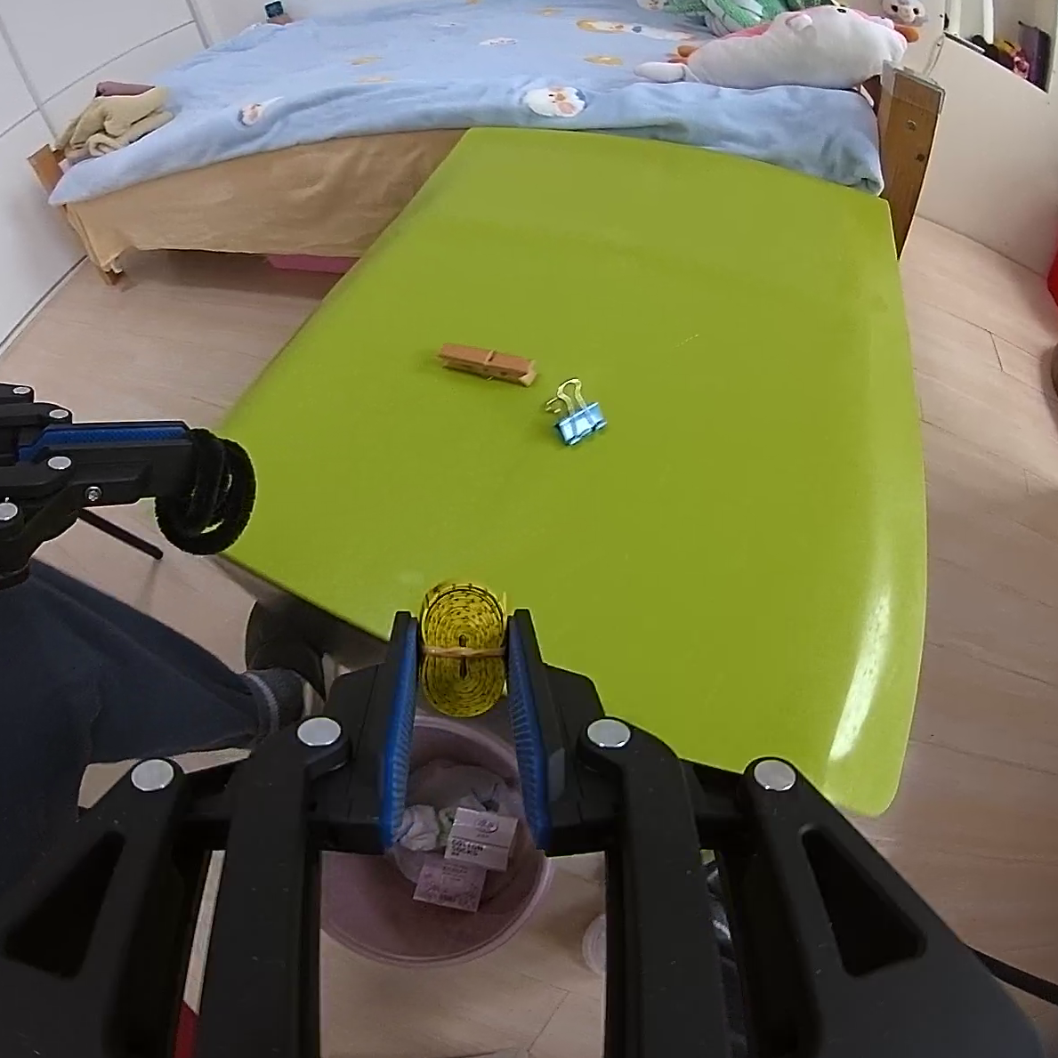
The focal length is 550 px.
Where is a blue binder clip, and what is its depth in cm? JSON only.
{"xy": [583, 417], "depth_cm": 29.1}
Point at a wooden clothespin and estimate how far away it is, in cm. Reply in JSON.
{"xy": [480, 361], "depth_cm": 32.2}
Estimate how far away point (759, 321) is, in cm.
32.2
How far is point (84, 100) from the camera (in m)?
0.911
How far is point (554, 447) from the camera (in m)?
0.294
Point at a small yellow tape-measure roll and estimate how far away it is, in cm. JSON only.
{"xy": [459, 618], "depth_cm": 11.6}
